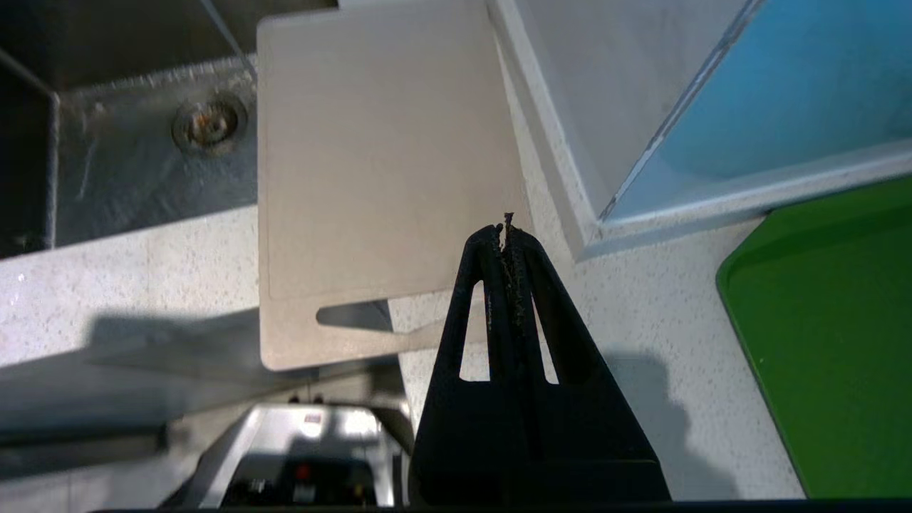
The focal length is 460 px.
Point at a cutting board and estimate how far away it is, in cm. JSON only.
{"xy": [390, 173], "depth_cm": 43.4}
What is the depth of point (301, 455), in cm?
96.9
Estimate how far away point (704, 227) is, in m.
0.404
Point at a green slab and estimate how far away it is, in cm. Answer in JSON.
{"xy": [815, 276], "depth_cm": 40.0}
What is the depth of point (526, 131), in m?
0.432
